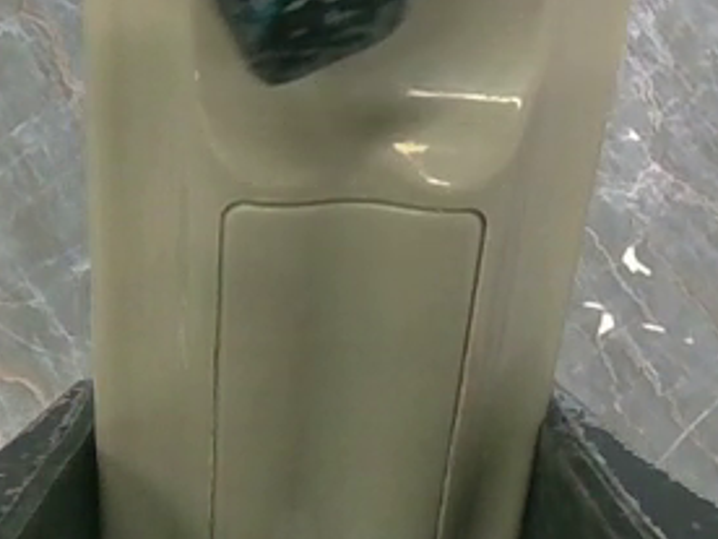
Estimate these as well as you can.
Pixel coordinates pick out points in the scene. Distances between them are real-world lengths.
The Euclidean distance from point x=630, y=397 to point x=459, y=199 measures eleven inches.
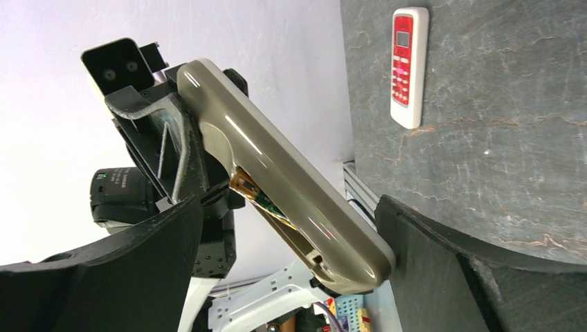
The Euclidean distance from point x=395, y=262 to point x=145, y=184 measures nine inches.
